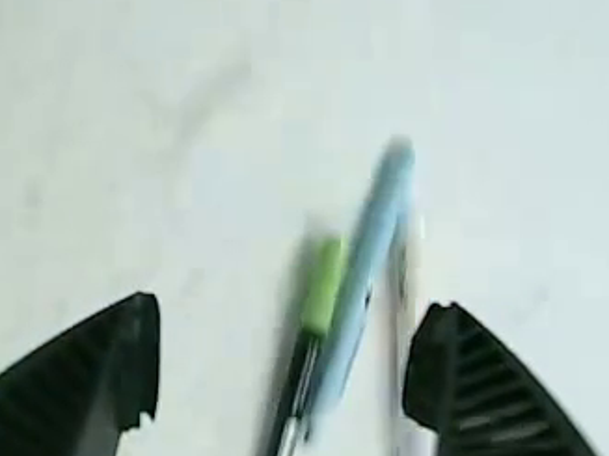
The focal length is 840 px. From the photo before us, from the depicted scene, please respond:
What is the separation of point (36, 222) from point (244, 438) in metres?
0.118

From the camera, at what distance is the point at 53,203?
30.8 centimetres

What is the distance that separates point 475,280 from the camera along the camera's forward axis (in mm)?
385

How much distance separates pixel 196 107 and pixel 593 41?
0.209 metres

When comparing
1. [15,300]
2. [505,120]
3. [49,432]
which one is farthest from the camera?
[505,120]

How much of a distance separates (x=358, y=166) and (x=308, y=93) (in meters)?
0.038

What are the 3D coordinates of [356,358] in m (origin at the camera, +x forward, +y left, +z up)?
(0.356, -0.021, -0.054)

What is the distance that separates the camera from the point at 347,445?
1.153 feet

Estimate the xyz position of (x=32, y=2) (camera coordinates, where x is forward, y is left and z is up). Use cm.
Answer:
(31.3, 10.4, 8.7)

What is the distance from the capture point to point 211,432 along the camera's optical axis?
12.90 inches

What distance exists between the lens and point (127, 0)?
12.96 inches

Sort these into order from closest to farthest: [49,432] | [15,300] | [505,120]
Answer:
[49,432], [15,300], [505,120]

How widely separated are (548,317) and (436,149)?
93mm

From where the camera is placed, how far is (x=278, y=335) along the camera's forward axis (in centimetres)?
34.3

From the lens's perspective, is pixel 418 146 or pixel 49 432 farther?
pixel 418 146

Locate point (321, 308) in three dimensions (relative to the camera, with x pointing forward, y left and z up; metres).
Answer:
(0.344, -0.007, -0.033)

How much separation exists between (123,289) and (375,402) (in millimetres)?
118

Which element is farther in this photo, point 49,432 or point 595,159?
point 595,159

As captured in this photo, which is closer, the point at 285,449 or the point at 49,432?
the point at 49,432

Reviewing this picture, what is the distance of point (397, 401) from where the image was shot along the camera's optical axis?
1.191 ft

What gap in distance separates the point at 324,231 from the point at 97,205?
9.7cm

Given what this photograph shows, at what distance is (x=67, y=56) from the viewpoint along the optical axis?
0.316 m

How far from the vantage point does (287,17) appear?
359 mm
